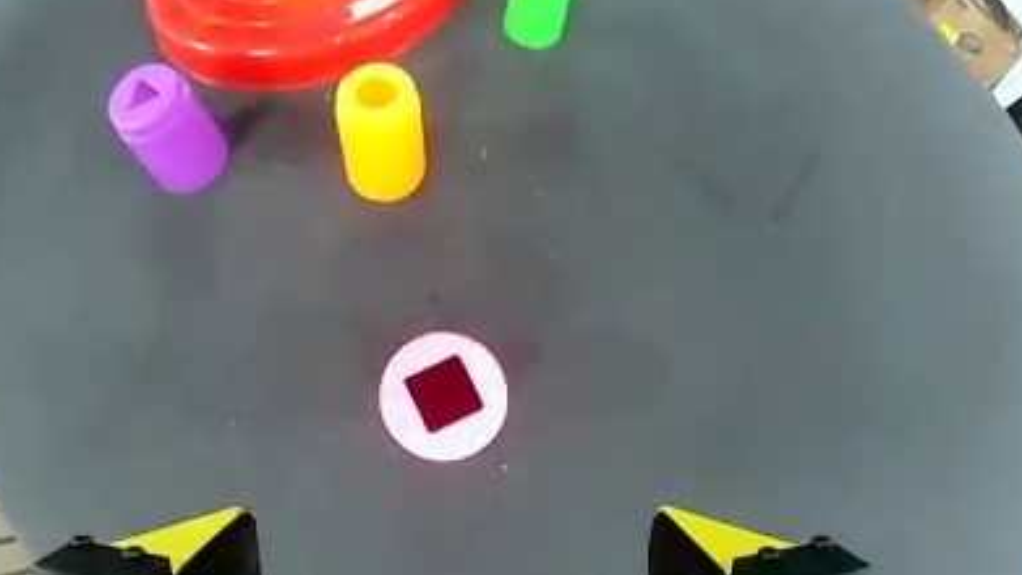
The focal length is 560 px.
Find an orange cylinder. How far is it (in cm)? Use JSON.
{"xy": [380, 131], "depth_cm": 16.9}
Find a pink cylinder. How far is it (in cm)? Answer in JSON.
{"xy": [448, 395], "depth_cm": 14.6}
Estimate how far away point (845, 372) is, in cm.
21.4
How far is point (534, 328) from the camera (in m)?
0.209
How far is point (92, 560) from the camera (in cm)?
6.3
